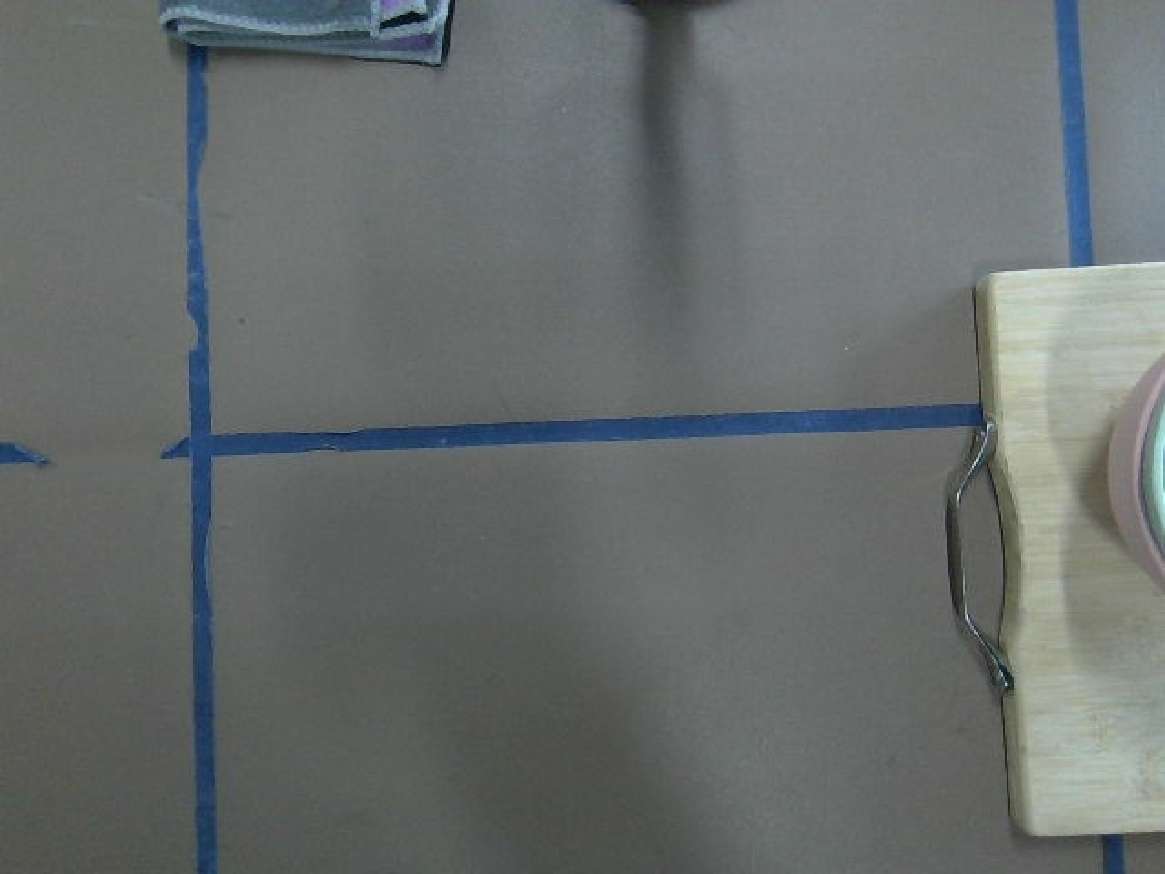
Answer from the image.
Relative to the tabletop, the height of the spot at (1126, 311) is 1.5 cm.
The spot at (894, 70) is 0.0 cm above the tabletop.
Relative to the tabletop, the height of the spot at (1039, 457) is 1.5 cm.
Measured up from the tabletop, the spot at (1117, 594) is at 1.6 cm.
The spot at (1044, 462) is 1.5 cm above the tabletop.
